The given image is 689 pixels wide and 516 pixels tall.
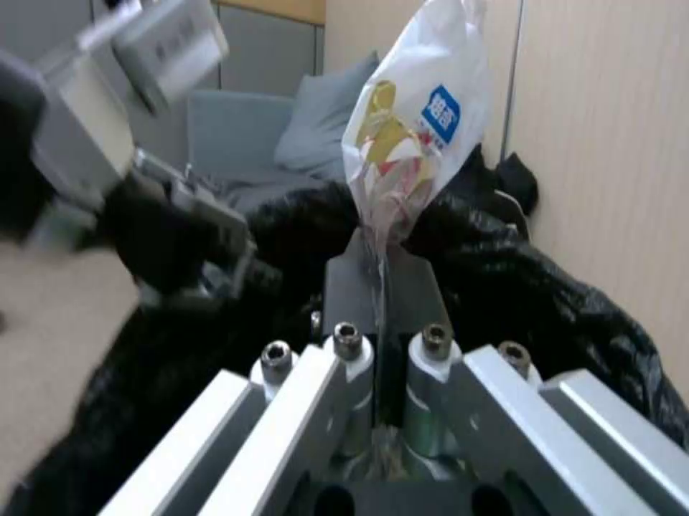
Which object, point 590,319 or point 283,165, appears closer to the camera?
point 590,319

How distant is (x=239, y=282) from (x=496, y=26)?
1133 millimetres

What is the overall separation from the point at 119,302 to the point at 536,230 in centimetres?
128.3

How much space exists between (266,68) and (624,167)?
63.12 inches

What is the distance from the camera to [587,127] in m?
0.855

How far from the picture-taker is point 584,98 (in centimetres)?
85.6

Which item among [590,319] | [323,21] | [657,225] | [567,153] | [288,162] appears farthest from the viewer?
[323,21]

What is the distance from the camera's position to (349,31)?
1761 millimetres

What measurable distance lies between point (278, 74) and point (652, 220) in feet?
5.495

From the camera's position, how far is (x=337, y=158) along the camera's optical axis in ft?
4.174

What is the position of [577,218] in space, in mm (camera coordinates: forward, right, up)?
(892, 595, 75)

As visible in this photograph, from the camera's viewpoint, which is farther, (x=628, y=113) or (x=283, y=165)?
(x=283, y=165)

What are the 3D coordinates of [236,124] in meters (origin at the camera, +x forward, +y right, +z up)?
(1.670, -0.522, 0.479)

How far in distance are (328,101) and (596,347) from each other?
4.206 ft

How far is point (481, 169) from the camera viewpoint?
1.011 metres

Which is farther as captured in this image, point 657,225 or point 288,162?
point 288,162

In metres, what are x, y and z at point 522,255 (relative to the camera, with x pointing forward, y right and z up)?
(0.180, 0.091, 0.001)

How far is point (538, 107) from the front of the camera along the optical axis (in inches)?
37.68

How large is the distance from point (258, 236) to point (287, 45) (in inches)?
74.90

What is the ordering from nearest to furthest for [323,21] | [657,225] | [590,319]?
1. [590,319]
2. [657,225]
3. [323,21]

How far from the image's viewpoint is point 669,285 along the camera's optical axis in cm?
74.2

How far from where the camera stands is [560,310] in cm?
17.3

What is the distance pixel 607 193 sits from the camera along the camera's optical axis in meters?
0.829
